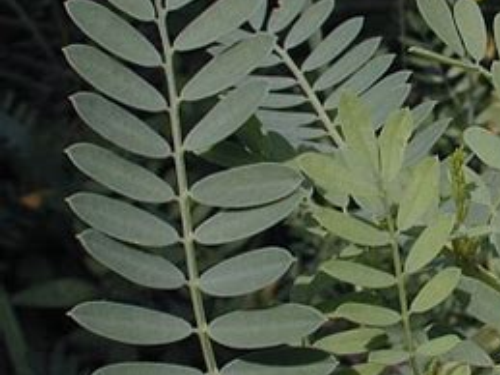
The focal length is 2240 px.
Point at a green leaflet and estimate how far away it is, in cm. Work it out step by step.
Position in the image: (130, 323)
Edge pixels: (70, 312), (190, 333)
Apparent size = √((190 - 70)² + (333 - 312)²) = 122 px
True size ≈ 3.2 cm
Distance = focal length · true size / apparent size = 2240 · 3.2 / 122 = 58.8 cm
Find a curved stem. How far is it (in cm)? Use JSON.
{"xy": [192, 261], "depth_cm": 58.3}
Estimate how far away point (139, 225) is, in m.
0.586
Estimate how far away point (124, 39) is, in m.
0.593
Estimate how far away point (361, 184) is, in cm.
58.2
